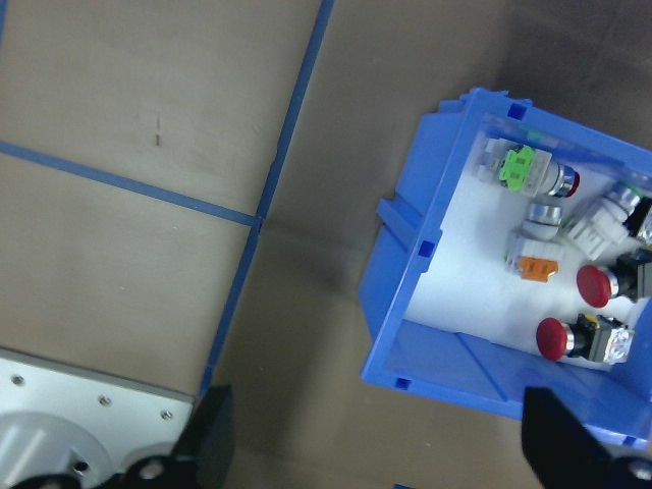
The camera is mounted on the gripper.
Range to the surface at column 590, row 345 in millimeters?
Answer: 419
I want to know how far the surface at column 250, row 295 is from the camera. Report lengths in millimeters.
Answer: 443
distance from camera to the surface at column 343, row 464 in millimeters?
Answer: 502
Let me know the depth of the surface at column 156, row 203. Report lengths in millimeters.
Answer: 413
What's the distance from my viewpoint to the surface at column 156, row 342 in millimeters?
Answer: 449
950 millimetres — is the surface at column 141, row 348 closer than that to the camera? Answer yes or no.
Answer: Yes.
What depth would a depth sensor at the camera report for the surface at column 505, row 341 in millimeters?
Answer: 448
